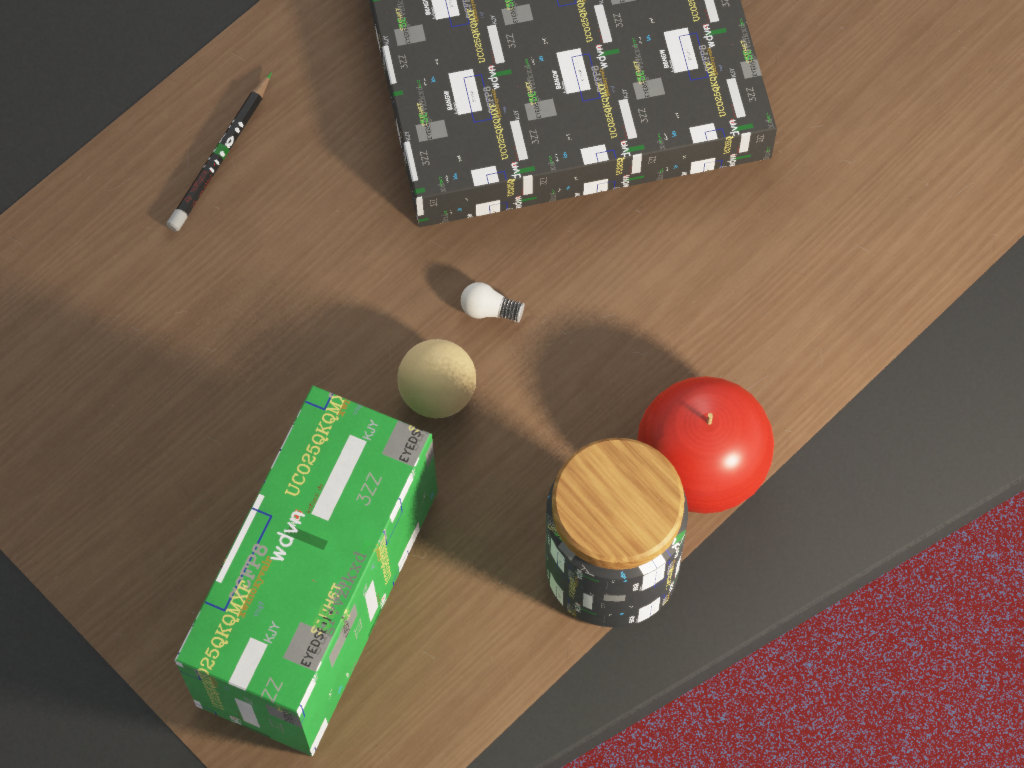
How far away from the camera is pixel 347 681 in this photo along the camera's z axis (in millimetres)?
1358

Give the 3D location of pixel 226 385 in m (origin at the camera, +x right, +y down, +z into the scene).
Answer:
(-0.157, 0.001, 1.423)

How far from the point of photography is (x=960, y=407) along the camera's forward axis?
1.415 m

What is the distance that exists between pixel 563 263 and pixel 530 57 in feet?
0.387

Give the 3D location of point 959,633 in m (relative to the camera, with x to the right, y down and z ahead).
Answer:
(0.398, 0.222, 2.297)

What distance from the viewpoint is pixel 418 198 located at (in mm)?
1423

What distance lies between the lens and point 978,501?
139.5 centimetres

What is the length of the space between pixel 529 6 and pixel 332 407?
288 mm

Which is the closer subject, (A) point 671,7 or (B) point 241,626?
(B) point 241,626

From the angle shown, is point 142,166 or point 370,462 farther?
point 142,166

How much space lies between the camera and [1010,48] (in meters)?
1.497

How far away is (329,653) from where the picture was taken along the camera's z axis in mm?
1280

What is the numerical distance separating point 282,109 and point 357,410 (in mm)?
245

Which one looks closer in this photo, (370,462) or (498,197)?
(370,462)

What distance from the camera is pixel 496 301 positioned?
1.422 meters

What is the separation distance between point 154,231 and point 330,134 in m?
0.115

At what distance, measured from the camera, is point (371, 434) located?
4.315 ft
